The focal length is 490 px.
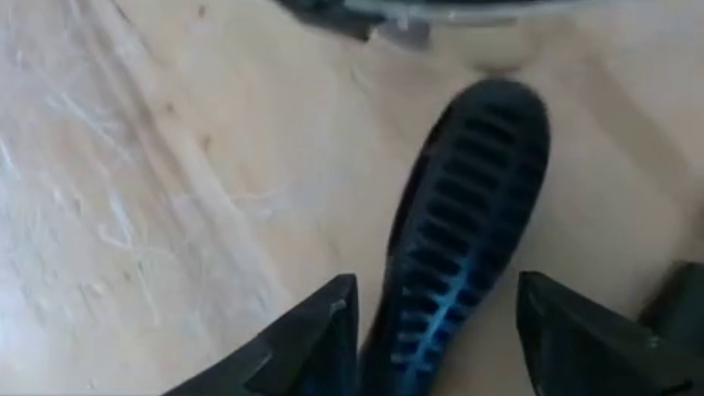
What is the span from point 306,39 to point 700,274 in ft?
0.380

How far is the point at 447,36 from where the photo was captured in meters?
0.129

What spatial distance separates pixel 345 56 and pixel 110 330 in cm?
10.3

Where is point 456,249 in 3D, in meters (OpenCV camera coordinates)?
(0.022, 0.011, 0.099)

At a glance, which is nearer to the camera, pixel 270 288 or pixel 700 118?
pixel 700 118

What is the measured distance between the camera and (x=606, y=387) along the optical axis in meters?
0.070

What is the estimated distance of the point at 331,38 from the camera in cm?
13.9

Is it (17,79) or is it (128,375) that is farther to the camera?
(17,79)

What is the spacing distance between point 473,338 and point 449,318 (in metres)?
0.019

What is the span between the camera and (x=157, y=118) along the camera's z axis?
0.499 ft

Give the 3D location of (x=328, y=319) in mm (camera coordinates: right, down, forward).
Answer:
(-4, 19, 78)

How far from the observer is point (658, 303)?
0.102 metres

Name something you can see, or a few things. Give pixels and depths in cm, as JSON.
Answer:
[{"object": "black ribbed handle", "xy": [453, 250], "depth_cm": 9.9}]

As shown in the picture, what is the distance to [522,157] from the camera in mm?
98

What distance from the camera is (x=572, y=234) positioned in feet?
0.369

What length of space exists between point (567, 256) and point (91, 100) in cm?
14.8

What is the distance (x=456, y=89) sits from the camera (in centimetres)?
12.6

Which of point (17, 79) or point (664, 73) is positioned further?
point (17, 79)
